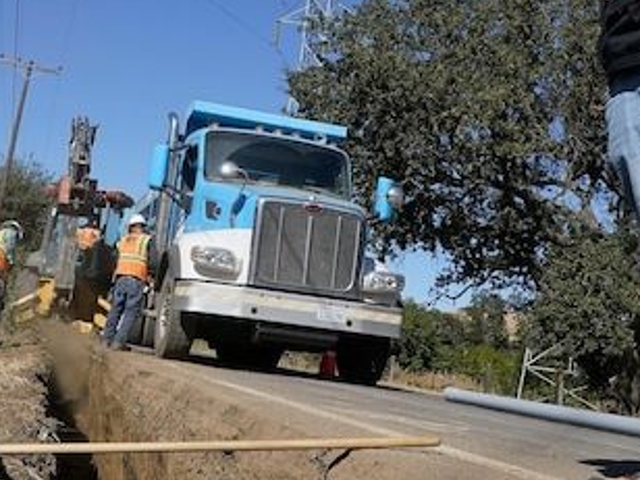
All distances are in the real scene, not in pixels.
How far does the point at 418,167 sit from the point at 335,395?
13.2m

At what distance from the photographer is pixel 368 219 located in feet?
38.4

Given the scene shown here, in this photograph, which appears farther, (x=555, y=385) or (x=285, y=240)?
(x=555, y=385)

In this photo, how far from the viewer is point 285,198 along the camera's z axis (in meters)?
10.7

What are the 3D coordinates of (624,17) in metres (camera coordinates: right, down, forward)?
(0.75, -0.54, 2.68)

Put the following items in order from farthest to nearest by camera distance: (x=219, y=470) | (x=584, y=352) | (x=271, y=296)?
(x=584, y=352) > (x=271, y=296) > (x=219, y=470)

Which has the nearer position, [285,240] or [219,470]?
[219,470]

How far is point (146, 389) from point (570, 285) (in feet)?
43.4

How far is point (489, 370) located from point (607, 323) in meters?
7.71

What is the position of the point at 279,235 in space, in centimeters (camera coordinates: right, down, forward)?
(-43, -3, 1051)

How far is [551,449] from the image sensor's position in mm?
4210

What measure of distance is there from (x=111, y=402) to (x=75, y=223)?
1175cm

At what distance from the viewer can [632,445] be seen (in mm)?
5037

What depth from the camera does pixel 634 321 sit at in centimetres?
1793

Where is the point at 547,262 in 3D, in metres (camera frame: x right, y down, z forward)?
(4.17, 0.47, 19.55)

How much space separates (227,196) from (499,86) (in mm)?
9605

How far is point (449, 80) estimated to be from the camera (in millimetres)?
19636

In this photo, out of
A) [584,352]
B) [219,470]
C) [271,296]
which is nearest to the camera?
[219,470]

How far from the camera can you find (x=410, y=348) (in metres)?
31.2

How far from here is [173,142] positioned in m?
12.2

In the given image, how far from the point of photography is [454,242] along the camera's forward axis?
20770mm

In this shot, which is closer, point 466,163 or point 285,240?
point 285,240

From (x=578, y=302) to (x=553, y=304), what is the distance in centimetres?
50
